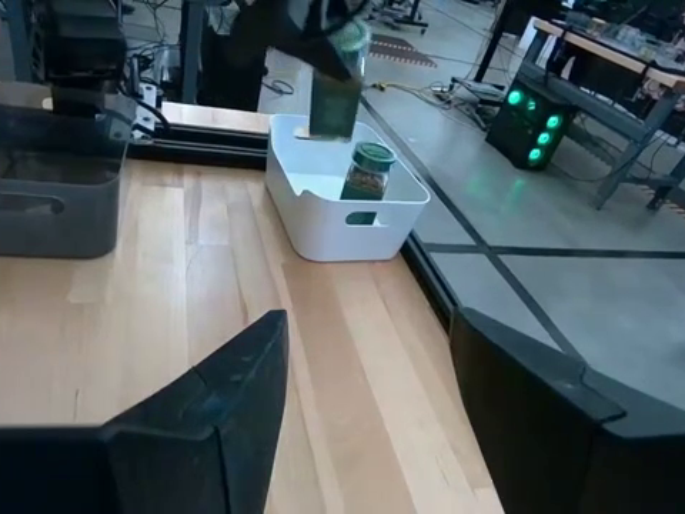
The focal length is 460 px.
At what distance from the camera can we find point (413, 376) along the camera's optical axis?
40.0cm

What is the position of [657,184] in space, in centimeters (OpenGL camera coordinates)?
(223.6, 51.3, -340.0)

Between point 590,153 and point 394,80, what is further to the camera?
point 394,80

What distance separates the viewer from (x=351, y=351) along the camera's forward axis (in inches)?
15.90

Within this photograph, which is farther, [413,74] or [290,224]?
[413,74]

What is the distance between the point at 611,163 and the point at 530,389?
155.91 inches

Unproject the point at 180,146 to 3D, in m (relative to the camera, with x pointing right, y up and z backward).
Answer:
(-0.205, 0.140, -0.579)

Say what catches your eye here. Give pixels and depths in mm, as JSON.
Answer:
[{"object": "tray", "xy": [343, 219], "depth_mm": 456}]

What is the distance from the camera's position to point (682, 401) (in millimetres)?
1828

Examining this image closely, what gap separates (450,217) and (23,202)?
7.683 feet

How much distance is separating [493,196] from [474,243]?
0.681 metres

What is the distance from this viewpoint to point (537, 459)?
0.073 m

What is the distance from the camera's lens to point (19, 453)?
0.035 meters

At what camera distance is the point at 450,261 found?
7.124 ft

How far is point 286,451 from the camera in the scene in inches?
12.40

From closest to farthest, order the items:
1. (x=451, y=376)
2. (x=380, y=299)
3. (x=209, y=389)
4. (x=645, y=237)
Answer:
1. (x=209, y=389)
2. (x=451, y=376)
3. (x=380, y=299)
4. (x=645, y=237)

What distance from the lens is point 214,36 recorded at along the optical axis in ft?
6.791

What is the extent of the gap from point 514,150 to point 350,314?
3434 mm
